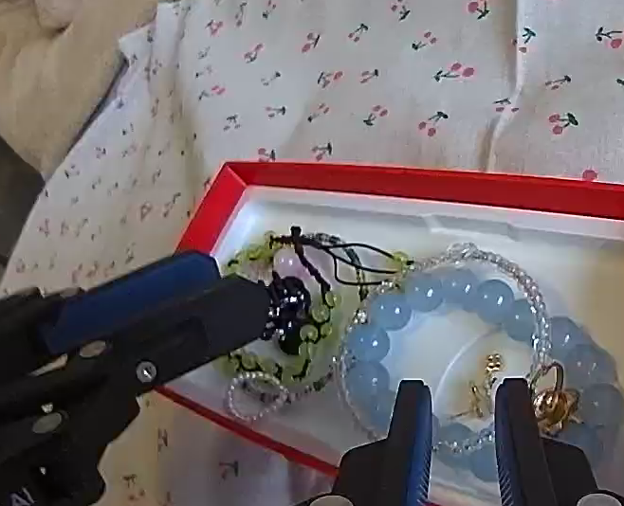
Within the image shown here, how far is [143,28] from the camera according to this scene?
1.622 feet

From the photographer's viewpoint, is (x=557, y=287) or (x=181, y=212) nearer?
(x=557, y=287)

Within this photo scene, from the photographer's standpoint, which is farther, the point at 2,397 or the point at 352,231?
the point at 352,231

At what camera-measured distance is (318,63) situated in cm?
32.2

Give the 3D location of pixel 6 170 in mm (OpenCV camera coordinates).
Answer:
(-1204, -303, 2026)

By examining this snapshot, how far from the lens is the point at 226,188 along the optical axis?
0.23m

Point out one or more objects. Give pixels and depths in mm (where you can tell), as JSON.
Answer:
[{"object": "black pendant", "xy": [292, 313], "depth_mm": 188}, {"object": "blue bead bracelet", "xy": [463, 303]}]

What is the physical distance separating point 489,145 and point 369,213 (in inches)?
2.43

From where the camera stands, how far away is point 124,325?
13.6cm

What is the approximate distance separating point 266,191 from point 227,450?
0.342 feet

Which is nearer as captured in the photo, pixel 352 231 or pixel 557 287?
pixel 557 287

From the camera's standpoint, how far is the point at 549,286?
15.0 cm

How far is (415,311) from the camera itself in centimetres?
16.9

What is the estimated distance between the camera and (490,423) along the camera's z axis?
140 mm

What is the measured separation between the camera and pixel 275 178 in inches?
8.68

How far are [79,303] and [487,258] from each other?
121 millimetres

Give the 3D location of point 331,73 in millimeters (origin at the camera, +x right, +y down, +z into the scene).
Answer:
(8, -97, 309)

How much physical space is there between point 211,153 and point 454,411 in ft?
0.67
